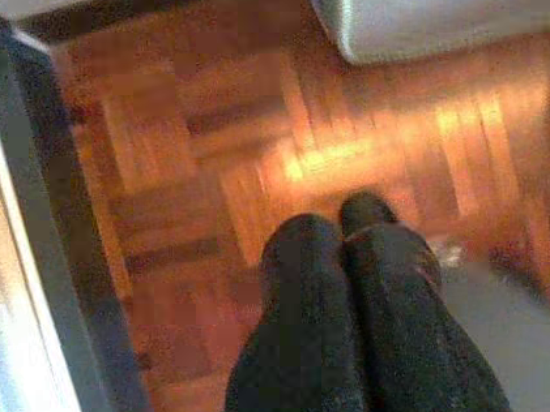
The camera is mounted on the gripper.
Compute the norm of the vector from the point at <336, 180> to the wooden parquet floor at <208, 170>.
around 0.161 m
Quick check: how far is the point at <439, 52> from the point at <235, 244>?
around 0.342 m
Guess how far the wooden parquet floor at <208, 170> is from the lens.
around 0.681 m
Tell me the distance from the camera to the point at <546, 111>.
around 0.618 m
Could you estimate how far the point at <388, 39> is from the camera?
around 0.611 m
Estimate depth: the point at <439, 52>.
around 0.630 m
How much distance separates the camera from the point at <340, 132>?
around 0.654 m
